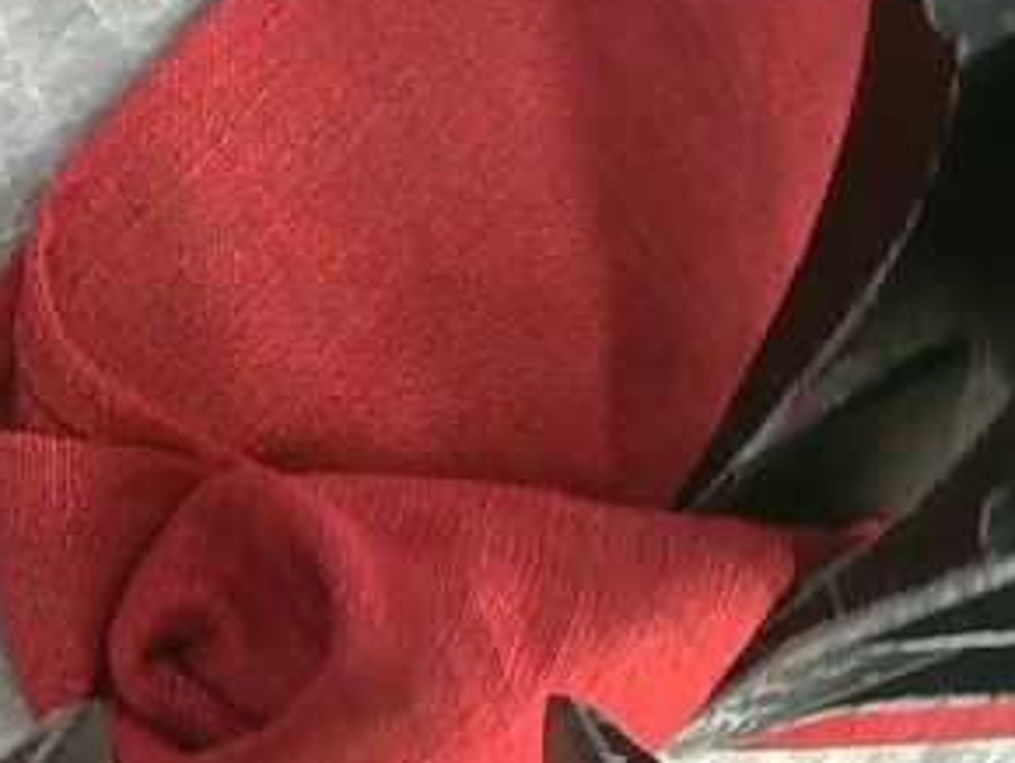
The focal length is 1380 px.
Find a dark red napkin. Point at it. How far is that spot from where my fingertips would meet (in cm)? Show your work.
Where the fingertips would meet: at (323, 740), depth ≈ 14.9 cm
Dark red napkin: at (355, 362), depth ≈ 20.7 cm
Forward = object depth - fingertip depth = 20.7 - 14.9 = 5.8 cm
Right of the fingertips ≈ 0.4 cm
Down from the fingertips ≈ -5.0 cm
Total distance = sqrt(forward^2 + right^2 + down^2) = sqrt(5.8^2 + 0.4^2 + (-5.0)^2) = 7.7 cm
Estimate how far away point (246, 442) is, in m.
0.20
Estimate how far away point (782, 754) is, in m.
0.28
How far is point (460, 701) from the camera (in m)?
0.17
